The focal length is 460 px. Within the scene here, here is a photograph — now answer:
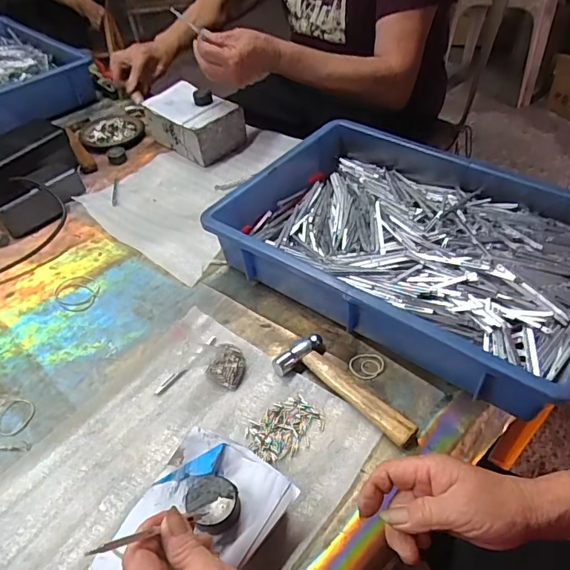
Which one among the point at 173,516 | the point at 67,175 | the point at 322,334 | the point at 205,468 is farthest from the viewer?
the point at 67,175

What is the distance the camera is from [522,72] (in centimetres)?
162.9

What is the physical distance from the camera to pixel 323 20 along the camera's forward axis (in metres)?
0.89

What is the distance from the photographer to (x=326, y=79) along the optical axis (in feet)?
2.49

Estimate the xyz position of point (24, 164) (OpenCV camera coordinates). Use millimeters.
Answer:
(-393, -174, 739)

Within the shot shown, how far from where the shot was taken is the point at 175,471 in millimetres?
361

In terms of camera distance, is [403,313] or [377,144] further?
[377,144]

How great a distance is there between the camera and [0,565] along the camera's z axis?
0.34 meters

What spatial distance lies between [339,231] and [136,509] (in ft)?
1.31

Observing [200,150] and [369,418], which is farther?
[200,150]

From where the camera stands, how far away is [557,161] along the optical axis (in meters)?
1.53

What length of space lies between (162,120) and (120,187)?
0.428ft

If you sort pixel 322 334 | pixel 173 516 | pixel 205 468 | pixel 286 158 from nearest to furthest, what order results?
pixel 173 516
pixel 205 468
pixel 322 334
pixel 286 158

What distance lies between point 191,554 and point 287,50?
2.221 feet

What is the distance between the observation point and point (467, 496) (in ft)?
0.92

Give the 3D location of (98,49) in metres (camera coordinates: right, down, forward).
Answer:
(-0.729, -0.902, 1.975)

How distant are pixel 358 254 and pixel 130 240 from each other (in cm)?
30.1

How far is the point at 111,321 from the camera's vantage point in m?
0.55

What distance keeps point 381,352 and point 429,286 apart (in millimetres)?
87

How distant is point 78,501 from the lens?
14.97 inches

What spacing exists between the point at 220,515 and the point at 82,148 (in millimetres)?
676

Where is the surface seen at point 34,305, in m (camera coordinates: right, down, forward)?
(-0.304, 0.030, 0.570)

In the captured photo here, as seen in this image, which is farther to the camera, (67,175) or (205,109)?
(205,109)
